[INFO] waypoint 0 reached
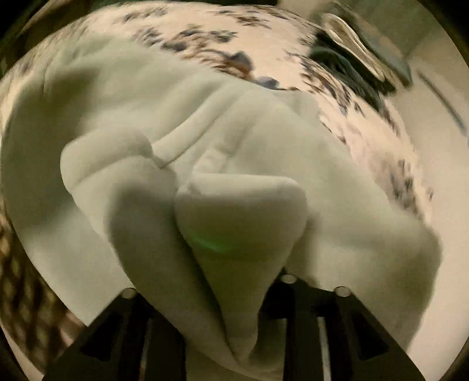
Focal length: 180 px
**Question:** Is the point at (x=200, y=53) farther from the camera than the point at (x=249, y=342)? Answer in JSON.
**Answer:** {"estimate": true}

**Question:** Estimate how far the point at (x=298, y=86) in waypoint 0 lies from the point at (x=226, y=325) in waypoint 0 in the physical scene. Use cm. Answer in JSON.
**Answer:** {"estimate_cm": 33.0}

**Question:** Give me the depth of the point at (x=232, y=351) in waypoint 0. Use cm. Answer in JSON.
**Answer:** {"estimate_cm": 6.5}

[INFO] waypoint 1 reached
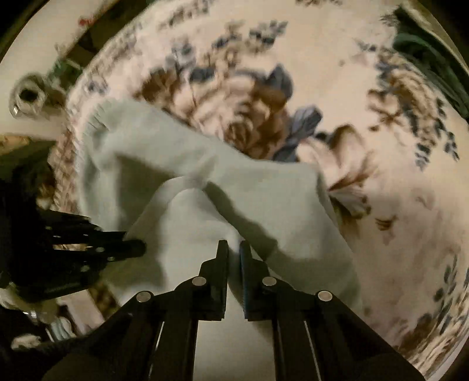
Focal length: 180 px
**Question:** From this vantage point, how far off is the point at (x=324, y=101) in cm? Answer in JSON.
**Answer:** {"estimate_cm": 16.4}

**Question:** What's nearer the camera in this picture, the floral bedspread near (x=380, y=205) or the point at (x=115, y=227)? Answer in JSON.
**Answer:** {"estimate": "floral bedspread near (x=380, y=205)"}

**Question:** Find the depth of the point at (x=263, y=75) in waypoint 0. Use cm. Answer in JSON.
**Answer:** {"estimate_cm": 23.8}

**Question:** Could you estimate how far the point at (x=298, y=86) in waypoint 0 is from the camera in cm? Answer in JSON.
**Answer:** {"estimate_cm": 25.3}

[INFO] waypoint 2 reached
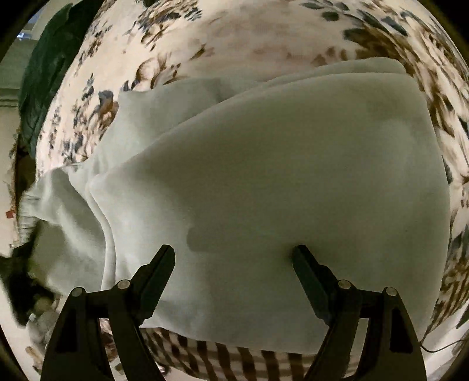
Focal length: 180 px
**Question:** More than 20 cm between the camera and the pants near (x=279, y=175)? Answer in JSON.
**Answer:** {"estimate": false}

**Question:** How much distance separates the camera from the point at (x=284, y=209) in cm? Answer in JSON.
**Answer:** {"estimate_cm": 11.3}

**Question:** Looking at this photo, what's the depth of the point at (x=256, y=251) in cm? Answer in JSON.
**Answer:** {"estimate_cm": 11.9}

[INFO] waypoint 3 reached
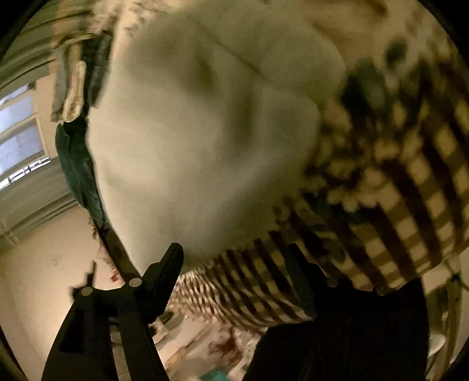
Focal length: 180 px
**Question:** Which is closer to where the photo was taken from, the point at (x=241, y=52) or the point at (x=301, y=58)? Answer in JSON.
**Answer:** {"estimate": "point at (x=301, y=58)"}

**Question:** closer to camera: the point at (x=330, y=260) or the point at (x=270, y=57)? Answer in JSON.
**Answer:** {"estimate": "point at (x=270, y=57)"}

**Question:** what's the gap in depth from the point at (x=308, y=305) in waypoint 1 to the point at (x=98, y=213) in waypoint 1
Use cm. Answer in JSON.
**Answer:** {"estimate_cm": 15.3}

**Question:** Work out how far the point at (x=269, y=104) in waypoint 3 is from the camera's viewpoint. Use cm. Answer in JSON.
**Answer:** {"estimate_cm": 9.8}

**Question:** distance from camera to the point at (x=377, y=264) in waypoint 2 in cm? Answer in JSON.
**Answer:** {"estimate_cm": 9.6}

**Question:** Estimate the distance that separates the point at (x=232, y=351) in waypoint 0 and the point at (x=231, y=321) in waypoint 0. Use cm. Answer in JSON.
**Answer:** {"estimate_cm": 2.0}

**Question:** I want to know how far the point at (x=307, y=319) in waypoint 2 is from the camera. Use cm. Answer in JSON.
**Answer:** {"estimate_cm": 10.6}

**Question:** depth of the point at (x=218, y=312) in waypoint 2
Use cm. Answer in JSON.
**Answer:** {"estimate_cm": 12.5}

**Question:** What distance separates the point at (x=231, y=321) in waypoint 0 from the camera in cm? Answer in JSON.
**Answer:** {"estimate_cm": 6.8}

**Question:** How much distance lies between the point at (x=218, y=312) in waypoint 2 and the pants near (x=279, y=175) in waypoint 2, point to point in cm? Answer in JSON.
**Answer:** {"estimate_cm": 11.5}

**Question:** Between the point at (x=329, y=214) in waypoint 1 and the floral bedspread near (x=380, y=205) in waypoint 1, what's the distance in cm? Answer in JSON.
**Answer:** {"estimate_cm": 6.2}

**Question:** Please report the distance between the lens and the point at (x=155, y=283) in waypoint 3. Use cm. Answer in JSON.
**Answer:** {"estimate_cm": 7.6}

